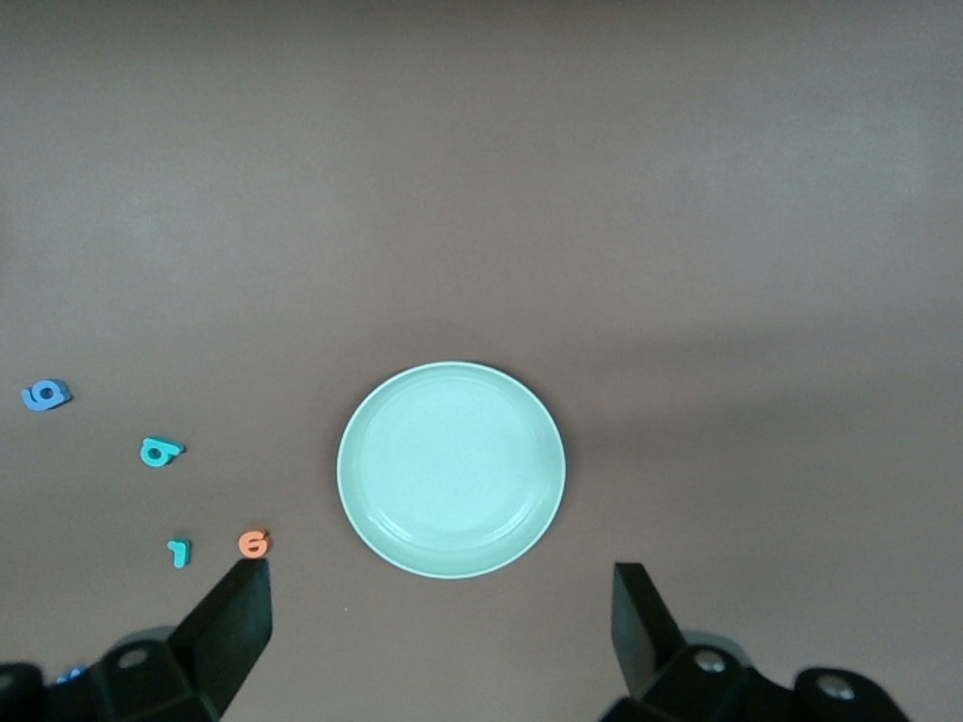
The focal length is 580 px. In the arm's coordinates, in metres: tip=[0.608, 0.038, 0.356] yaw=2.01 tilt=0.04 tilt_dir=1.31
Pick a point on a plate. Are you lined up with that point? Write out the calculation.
Plate: at (449, 455)
Spot straight below the gripper: (457, 376)
Offset right in the picture ≈ -0.009 m
Offset up in the picture ≈ -0.073 m
Picture right, in the arm's axes = (cos(yaw), sin(yaw)) = (cos(2.01), sin(2.01)) = (-0.425, 0.905)
Picture up, in the arm's axes = (-sin(yaw), cos(yaw)) = (-0.905, -0.425)
Move = offset right · picture right + offset up · picture up = -0.009 · (-0.425, 0.905) + (-0.073) · (-0.905, -0.425) = (0.070, 0.023) m
New position = tip + move = (0.608, 0.038) + (0.070, 0.023) = (0.678, 0.061) m
Distance to move = √(0.070² + 0.023²) = 0.074 m
Lined up (within 0.02 m)? 0.074 ≥ 0.02, so no
